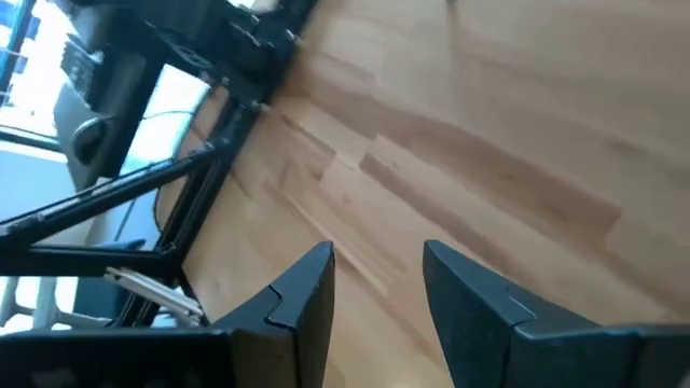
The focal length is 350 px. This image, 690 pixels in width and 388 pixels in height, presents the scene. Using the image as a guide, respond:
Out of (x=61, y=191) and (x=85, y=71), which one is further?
(x=61, y=191)

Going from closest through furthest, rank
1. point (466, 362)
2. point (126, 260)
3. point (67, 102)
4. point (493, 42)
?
point (466, 362)
point (493, 42)
point (126, 260)
point (67, 102)

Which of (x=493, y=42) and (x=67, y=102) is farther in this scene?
(x=67, y=102)

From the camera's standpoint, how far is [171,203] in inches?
25.13

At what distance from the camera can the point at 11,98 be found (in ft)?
8.57

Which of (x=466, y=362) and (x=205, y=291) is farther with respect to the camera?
(x=205, y=291)

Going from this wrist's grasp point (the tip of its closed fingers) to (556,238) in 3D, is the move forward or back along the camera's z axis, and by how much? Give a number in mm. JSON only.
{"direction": "forward", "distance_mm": 156}

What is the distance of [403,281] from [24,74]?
3542mm

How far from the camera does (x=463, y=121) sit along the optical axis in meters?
0.33

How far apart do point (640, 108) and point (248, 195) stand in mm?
448

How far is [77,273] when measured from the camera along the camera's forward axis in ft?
1.56

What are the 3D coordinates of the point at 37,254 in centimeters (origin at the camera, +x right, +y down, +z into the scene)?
(-39.5, 7.6, 43.3)

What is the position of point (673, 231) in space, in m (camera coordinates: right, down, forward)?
(0.210, 0.024, 0.227)

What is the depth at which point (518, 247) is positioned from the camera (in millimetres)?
281

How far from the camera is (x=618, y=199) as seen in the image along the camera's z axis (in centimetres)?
24.7

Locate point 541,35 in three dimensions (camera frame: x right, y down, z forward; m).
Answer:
(0.165, -0.139, 0.301)

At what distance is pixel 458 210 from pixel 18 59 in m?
3.53

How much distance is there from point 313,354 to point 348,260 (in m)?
0.31

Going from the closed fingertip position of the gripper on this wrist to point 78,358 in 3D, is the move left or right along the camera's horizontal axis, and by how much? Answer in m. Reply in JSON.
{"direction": "left", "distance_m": 0.038}

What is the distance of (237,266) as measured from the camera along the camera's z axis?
493mm

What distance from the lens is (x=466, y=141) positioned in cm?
32.4

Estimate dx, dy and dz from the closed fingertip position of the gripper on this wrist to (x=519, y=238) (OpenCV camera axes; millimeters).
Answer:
(124, 17, 172)

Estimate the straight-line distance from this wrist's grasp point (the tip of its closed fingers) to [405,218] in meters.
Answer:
0.24

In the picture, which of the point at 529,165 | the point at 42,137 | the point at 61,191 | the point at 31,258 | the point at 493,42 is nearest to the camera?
the point at 529,165

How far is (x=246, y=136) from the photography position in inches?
21.24

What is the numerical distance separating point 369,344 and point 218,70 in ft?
1.30

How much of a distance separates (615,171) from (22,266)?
2.077 ft
